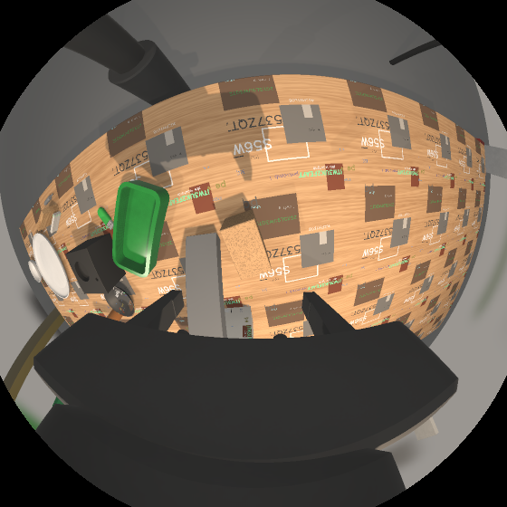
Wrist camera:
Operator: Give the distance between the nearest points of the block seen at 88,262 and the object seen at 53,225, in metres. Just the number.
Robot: 0.10
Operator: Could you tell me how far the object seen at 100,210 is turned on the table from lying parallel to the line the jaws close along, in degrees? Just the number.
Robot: 54
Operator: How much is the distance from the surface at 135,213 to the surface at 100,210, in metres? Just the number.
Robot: 0.07
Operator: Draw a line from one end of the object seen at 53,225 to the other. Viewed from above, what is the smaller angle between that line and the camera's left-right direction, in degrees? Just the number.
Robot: 42
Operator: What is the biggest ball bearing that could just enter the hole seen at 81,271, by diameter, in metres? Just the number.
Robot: 0.04
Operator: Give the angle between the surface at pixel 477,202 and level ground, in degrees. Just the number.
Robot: 0
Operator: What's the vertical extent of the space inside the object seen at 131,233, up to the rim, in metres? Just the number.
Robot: 0.02
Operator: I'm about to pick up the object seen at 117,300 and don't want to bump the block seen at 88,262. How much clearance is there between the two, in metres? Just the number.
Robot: 0.01
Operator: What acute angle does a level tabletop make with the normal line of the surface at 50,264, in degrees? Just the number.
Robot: 90
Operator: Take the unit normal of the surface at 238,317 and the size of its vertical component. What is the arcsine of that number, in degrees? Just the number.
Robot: 0
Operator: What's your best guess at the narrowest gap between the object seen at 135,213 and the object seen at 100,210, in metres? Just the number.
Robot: 0.02
